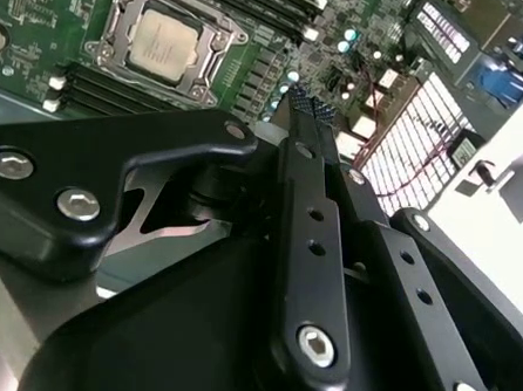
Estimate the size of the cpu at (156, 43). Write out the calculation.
Physical size ≈ 4.4 cm
Edge pixels: (135, 33), (193, 61)
Size in pixels = √((193 - 135)² + (61 - 33)²) = 64 px
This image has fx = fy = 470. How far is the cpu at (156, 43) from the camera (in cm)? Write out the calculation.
Distance = focal length · physical size / size in pixels = 470 · 4.4 / 64 = 32.3 cm
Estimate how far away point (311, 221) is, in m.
0.09
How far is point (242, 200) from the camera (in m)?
0.11
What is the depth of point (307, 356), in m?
0.06
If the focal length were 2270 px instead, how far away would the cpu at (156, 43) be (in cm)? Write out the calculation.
Distance = focal length · physical size / size in pixels = 2270 · 4.4 / 64 = 156.1 cm
